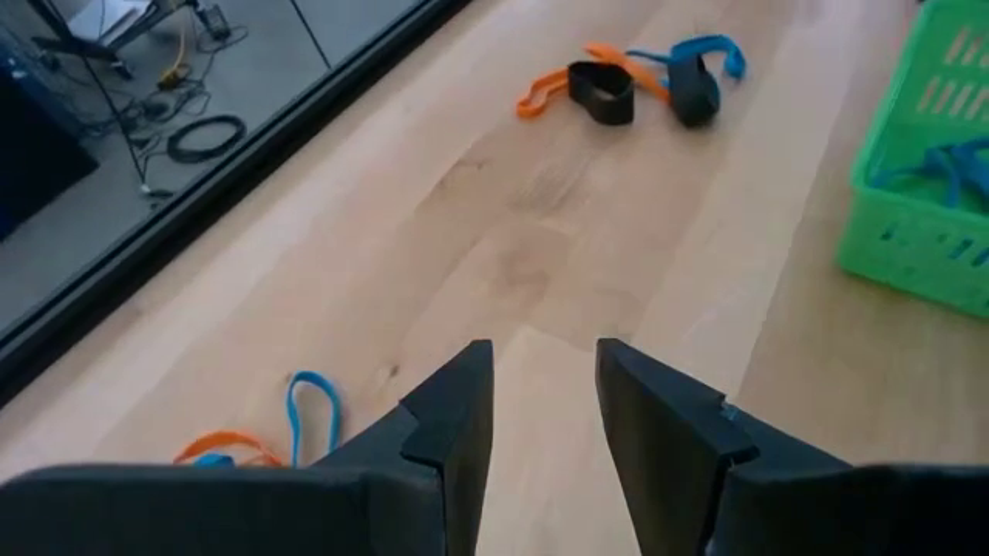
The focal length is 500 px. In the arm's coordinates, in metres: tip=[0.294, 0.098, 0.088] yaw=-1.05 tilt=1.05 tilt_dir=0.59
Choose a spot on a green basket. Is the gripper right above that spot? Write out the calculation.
Green basket: at (915, 244)
Going straight down, the gripper lands at: (560, 503)
Offset right in the picture: about 0.141 m
Offset up in the picture: about 0.075 m
Picture right, in the arm's axes = (cos(yaw), sin(yaw)) = (cos(-1.05), sin(-1.05)) = (0.498, -0.867)
Picture up, in the arm's axes = (-sin(yaw), cos(yaw)) = (0.867, 0.498)
Move = offset right * picture right + offset up * picture up = 0.141 * (0.498, -0.867) + 0.075 * (0.867, 0.498) = (0.135, -0.085) m
Goal = tip + move = (0.294, 0.098) + (0.135, -0.085) = (0.429, 0.013) m
Distance to move = sqrt(0.135^2 + (-0.085)^2) = 0.160 m
Lined up (within 0.02 m)? 0.160 >= 0.02, so no
